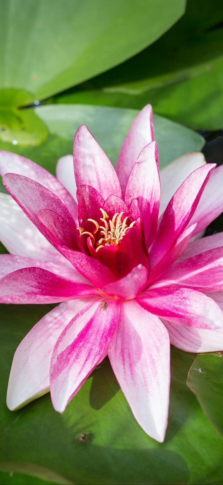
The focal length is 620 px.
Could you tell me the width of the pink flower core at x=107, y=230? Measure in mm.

About 24 millimetres, judging by the image.

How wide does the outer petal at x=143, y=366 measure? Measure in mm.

Something like 21 millimetres.

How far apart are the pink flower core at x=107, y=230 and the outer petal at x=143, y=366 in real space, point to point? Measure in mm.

Just about 60 millimetres.

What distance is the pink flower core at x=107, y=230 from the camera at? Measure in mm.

Somewhere near 260 millimetres.

